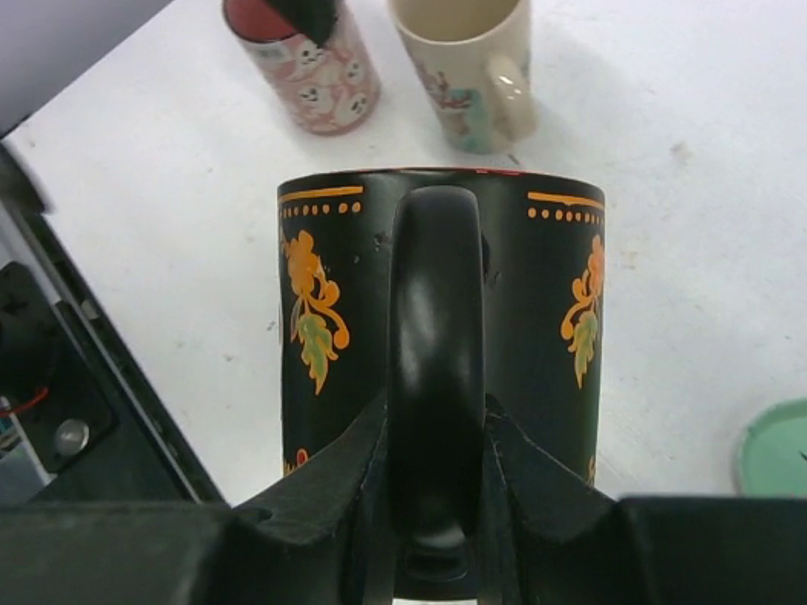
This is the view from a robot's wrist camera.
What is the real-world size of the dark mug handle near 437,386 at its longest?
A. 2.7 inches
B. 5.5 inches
A. 2.7 inches

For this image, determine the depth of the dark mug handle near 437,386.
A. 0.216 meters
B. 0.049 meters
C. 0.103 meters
C. 0.103 meters

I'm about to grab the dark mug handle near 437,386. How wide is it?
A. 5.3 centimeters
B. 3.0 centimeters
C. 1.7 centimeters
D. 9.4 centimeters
C. 1.7 centimeters

